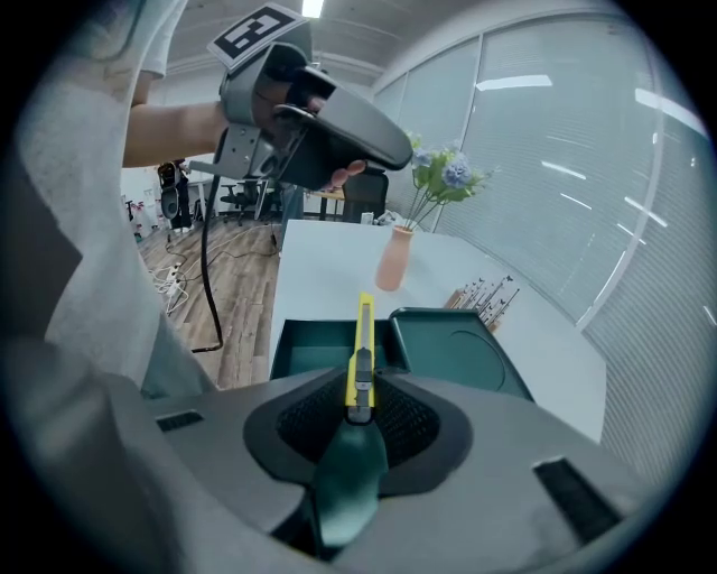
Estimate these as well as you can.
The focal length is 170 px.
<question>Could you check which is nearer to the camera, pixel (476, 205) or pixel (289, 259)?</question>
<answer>Pixel (289, 259).</answer>
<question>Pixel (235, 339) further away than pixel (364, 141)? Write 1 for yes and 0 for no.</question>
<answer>1</answer>
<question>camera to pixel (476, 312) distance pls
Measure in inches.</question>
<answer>8.4 in.</answer>
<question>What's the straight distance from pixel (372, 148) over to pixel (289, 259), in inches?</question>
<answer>13.4 in.</answer>
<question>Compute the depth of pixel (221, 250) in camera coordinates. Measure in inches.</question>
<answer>67.4 in.</answer>
